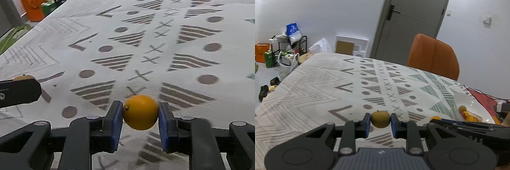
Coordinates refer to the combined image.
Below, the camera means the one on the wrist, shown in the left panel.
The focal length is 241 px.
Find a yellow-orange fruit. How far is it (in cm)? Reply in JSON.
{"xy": [142, 112], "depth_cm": 12.3}
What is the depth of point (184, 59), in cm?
23.6
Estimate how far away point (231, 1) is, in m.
0.306
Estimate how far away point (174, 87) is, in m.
0.206
